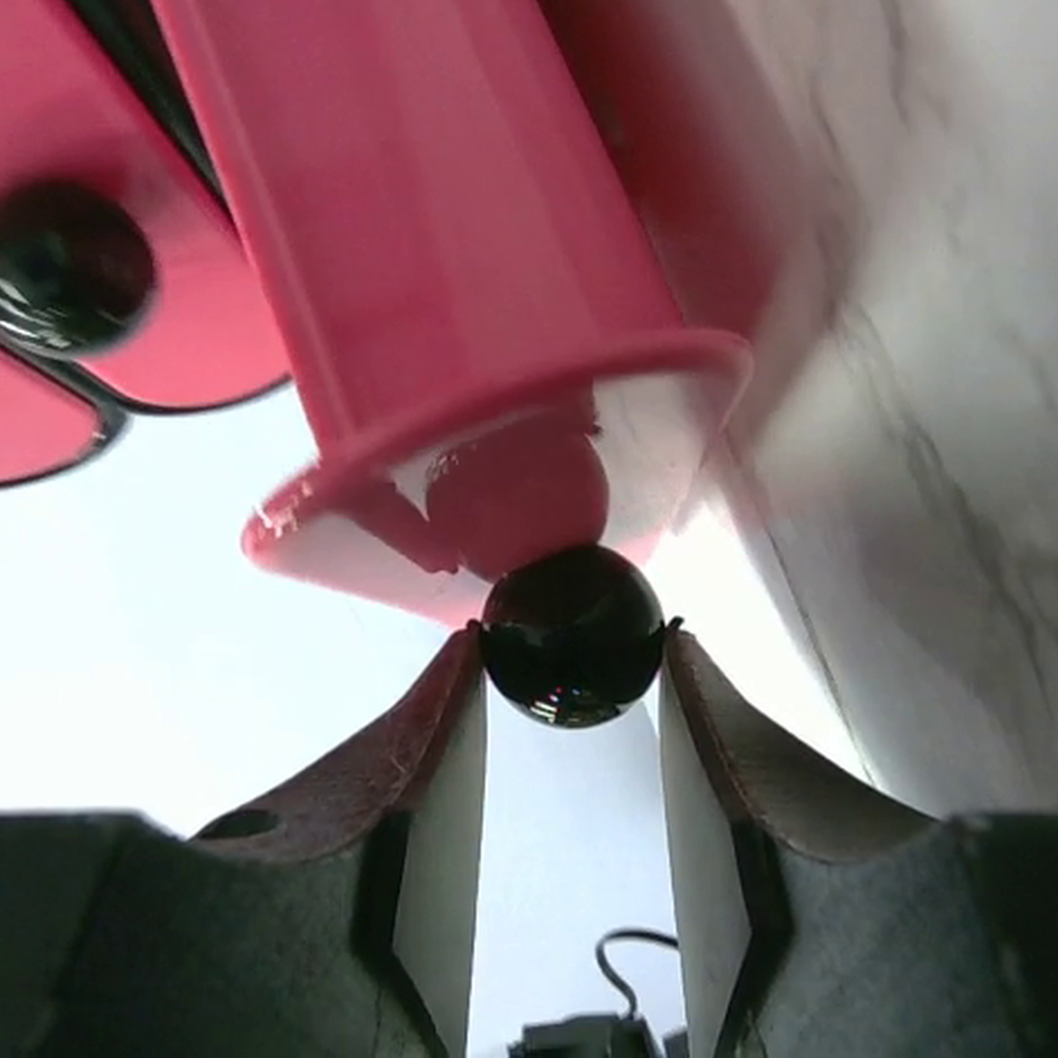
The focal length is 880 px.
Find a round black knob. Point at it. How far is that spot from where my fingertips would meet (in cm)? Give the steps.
Where the fingertips would meet: at (577, 643), depth ≈ 14.9 cm
Round black knob: at (57, 259), depth ≈ 14.7 cm
Ahead = object depth - fingertip depth = 14.7 - 14.9 = -0.2 cm
Right of the fingertips ≈ -8.8 cm
Down from the fingertips ≈ -6.5 cm
Total distance = √(ahead² + right² + down²) = √((-0.2)² + (-8.8)² + (-6.5)²) = 10.9 cm
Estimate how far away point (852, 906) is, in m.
0.047
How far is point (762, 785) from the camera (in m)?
0.081
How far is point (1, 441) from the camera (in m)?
0.217
